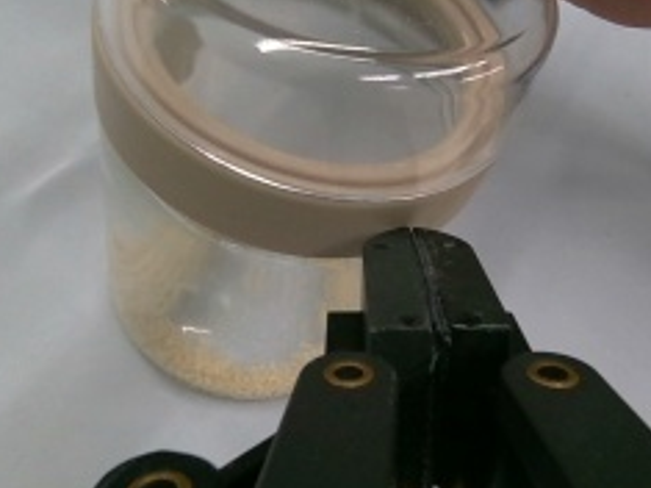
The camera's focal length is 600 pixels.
Operator: How far is the jar at column 223, row 148 away from the point at column 516, row 234?
Robot: Roughly 155 millimeters.
Operator: quick q: the point at column 40, row 353 under 80 millimeters from the cam?
Robot: no
Operator: What's the depth to the point at column 513, row 273?
Robot: I'd say 218 millimeters.
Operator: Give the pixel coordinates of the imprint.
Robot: I don't see any imprint in this image.
